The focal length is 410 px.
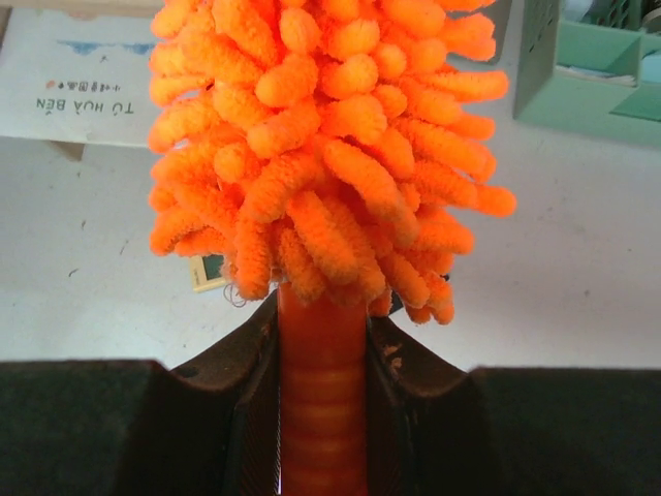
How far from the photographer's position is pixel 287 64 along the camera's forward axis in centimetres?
8.3

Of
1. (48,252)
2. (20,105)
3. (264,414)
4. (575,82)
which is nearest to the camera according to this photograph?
(264,414)

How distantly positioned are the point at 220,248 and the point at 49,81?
35.6 centimetres

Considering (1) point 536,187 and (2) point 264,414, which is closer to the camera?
(2) point 264,414

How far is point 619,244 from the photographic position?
45.3cm

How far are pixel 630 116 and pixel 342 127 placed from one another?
489 millimetres

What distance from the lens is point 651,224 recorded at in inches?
18.03

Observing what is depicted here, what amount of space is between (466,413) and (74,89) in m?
0.412

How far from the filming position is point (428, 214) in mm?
104

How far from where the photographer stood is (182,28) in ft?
0.306

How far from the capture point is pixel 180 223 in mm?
95

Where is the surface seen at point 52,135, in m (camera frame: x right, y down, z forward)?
(-0.232, -0.097, 0.339)

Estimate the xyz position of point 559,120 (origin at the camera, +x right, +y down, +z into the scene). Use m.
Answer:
(0.261, -0.150, 0.461)

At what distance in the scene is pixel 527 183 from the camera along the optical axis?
1.537 feet

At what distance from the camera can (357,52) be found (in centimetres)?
8.5

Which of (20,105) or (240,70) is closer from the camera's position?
(240,70)

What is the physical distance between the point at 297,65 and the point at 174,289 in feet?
1.331

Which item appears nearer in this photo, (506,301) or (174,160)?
(174,160)

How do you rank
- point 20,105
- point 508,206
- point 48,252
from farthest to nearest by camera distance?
1. point 48,252
2. point 20,105
3. point 508,206

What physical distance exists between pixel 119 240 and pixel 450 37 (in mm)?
449

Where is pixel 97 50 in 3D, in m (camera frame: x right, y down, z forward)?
(-0.200, -0.175, 0.350)

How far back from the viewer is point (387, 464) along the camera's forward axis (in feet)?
0.235

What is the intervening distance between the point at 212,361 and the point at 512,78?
537 millimetres
